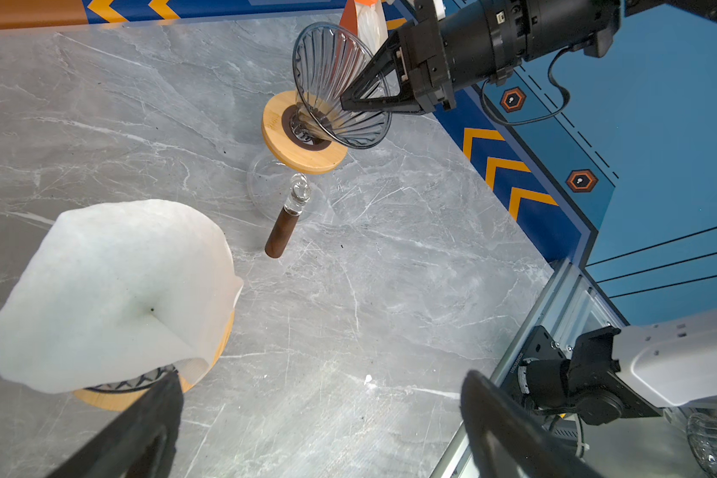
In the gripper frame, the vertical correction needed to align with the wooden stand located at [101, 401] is 0.09 metres down.
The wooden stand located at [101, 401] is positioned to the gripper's left.
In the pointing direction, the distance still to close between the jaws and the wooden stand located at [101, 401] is 0.06 metres.
